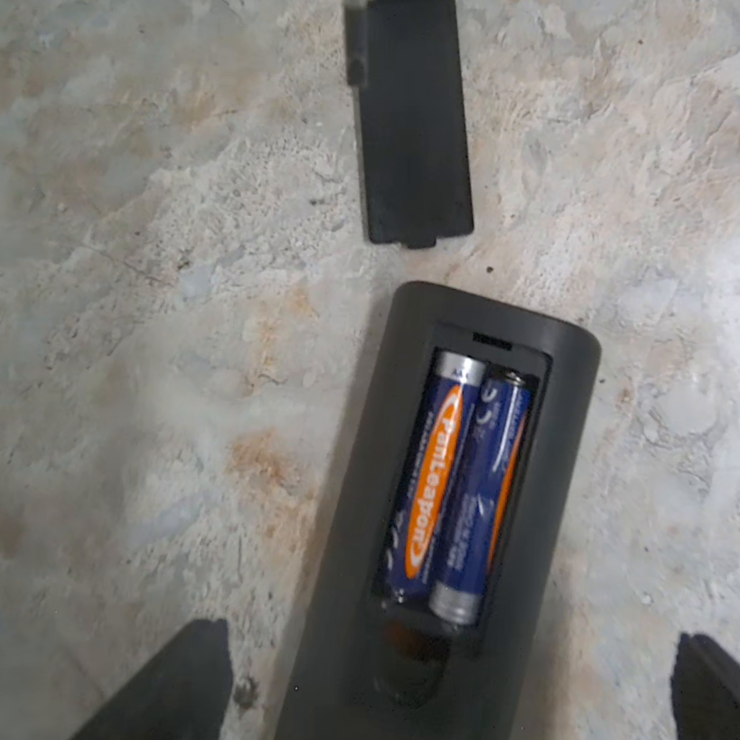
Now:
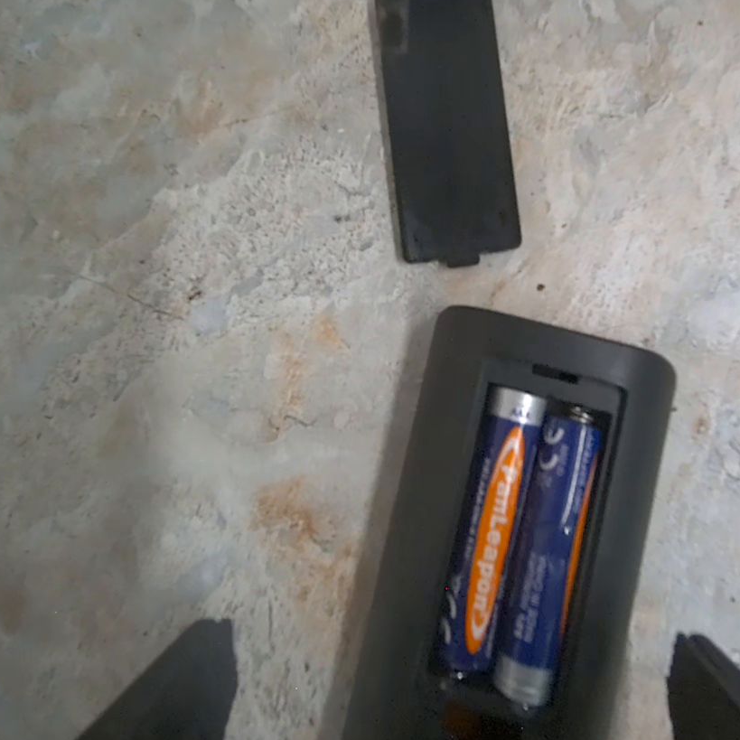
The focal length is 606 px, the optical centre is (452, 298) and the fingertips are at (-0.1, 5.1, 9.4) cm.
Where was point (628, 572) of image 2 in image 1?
[550, 516]
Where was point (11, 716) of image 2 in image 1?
[6, 630]
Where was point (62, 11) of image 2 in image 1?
[74, 7]
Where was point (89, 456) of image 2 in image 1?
[84, 404]
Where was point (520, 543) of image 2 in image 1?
[456, 486]
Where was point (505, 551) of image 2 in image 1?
[443, 492]
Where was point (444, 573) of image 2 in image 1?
[389, 509]
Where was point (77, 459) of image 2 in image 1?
[73, 406]
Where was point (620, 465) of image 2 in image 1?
[545, 422]
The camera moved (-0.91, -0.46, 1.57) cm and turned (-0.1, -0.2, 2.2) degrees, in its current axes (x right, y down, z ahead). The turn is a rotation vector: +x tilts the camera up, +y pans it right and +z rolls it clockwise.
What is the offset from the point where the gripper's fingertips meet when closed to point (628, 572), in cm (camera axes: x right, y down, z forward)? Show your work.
Same point in image 1: (550, 516)
Lens distortion: small
Without the rotation = (550, 516) rotated by (0.1, 0.2, -2.2) degrees = (560, 511)
Disparity in x = 560 - 628 = -68 px
Pixels from centre = 560 - 452 = 108 px
Depth = (focal length · move right - pixels from centre · move ahead) / disparity = (606 · (-0.91) - 108 · 1.57) / (-68) = (-551.46 - 169.56) / (-68) = -721.02 / (-68) = 10.6 cm
Right of the camera ≈ 3.1 cm
Down from the camera ≈ 4.5 cm
Offset = (right, down, depth) - fingertips = (3.1, 4.5, 10.6) - (-0.1, 5.1, 9.4) = (3.2, -0.6, 1.2) cm
Between the fingers? maybe
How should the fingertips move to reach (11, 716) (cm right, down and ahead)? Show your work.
Same point in image 1: (6, 630)
Lens distortion: small
Without the rotation = (6, 630) rotated by (0.1, 0.2, -2.2) degrees = (23, 645)
Disparity in y = 645 - 716 = -71 px
Pixels from centre = 645 - 298 = 347 px
Depth = (focal length · move down - pixels from centre · move ahead) / disparity = (606 · (-0.46) - 347 · 1.57) / (-71) = (-278.76 - 544.79) / (-71) = -823.55 / (-71) = 11.6 cm
Right of the camera ≈ -8.5 cm
Down from the camera ≈ 7.5 cm
Offset = (right, down, depth) - fingertips = (-8.5, 7.5, 11.6) - (-0.1, 5.1, 9.4) = (-8.4, 2.4, 2.2) cm
Between the fingers? no
